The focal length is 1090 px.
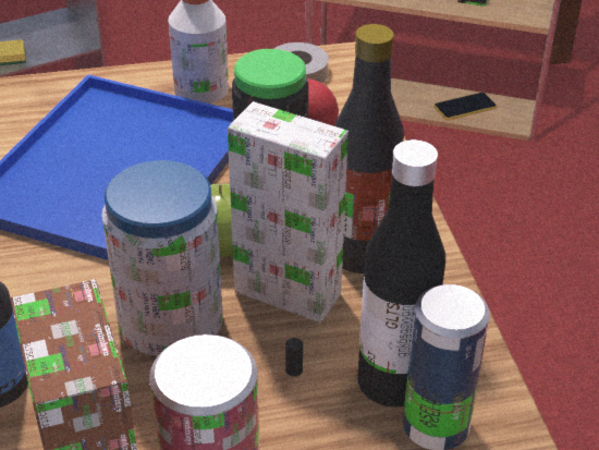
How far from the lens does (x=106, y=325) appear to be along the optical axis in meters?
0.697

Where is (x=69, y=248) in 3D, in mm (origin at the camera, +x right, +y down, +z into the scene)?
(-212, 22, 1010)

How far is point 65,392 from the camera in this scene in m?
0.654

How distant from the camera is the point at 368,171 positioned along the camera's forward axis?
0.912m

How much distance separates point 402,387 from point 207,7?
0.489 metres

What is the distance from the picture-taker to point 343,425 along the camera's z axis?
85.3 centimetres

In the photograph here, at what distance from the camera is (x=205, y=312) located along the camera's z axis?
888 millimetres

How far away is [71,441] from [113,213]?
0.206 meters

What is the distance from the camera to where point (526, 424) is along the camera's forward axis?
854 mm

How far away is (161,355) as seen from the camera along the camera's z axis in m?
0.760

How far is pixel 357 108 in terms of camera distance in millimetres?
889

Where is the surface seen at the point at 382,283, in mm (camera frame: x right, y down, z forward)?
(61, 43, 787)

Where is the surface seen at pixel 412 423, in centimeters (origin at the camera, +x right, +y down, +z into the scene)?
(8.6, 15.2, 82.4)

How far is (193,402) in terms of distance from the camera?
72.8 cm
